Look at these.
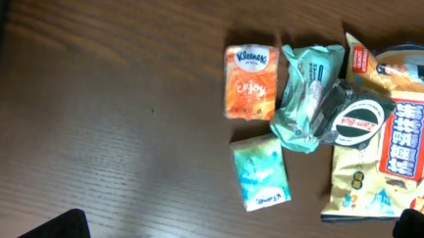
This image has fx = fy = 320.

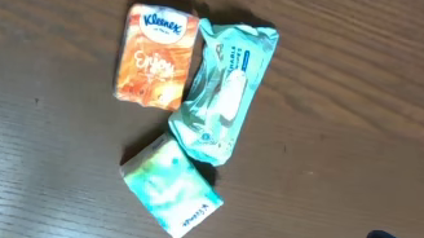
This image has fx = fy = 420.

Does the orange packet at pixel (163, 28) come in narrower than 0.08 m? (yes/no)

yes

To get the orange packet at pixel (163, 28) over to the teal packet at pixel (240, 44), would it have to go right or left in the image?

right

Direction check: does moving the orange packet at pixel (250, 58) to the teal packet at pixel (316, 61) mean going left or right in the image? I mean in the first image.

right

